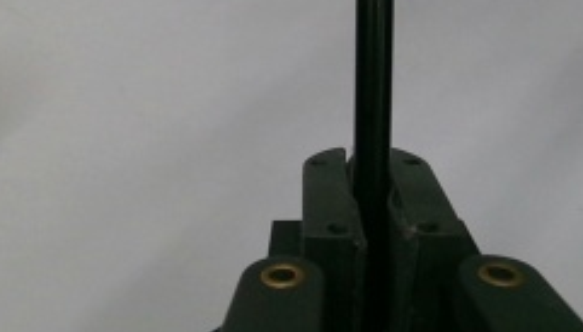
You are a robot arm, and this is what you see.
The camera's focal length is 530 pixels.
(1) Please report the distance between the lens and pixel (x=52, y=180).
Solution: Maybe 20.8 centimetres.
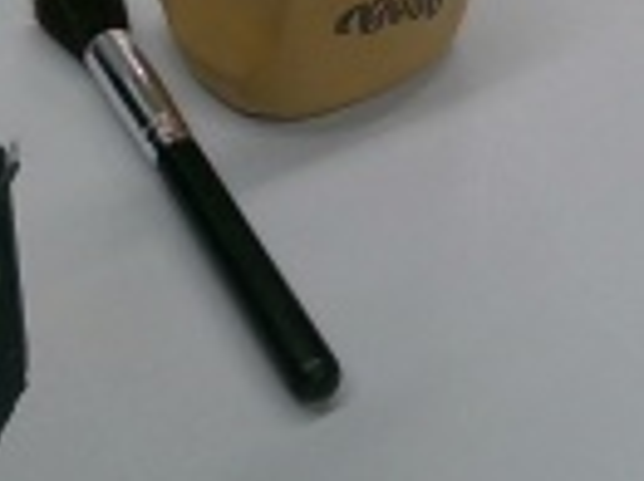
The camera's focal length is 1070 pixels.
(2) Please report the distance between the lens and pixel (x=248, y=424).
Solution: Maybe 22.0 centimetres.
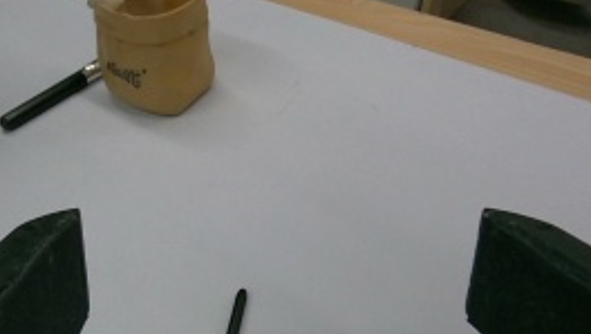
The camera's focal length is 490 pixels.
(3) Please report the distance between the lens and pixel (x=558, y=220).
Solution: Maybe 28.8 centimetres.
